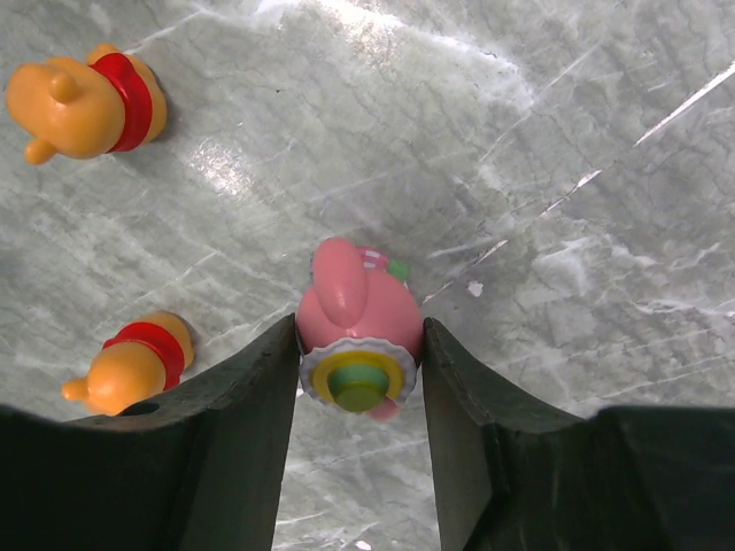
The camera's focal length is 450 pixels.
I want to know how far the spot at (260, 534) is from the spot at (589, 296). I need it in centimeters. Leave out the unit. 14.3
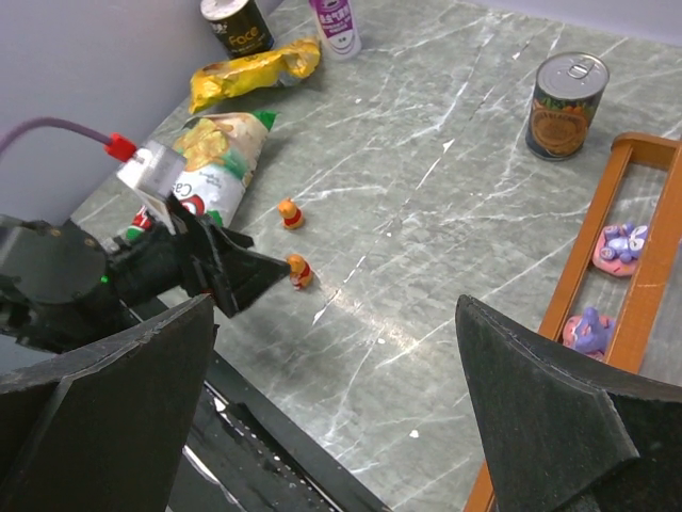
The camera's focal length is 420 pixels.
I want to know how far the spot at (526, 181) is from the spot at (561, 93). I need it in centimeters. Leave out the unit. 11.7
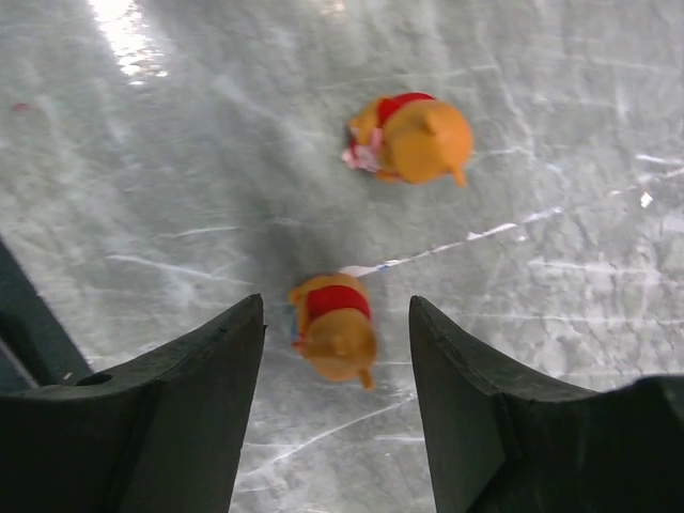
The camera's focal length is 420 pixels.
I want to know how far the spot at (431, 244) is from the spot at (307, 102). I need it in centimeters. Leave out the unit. 7.7
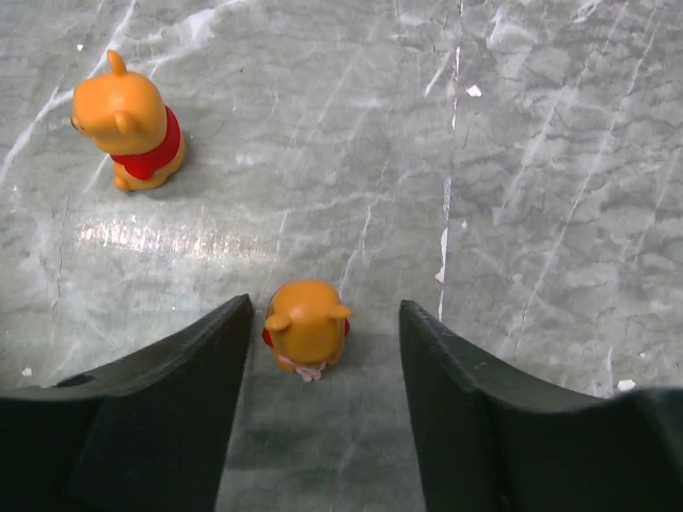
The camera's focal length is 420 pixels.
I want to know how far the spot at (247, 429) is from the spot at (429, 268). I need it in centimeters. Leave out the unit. 9.4
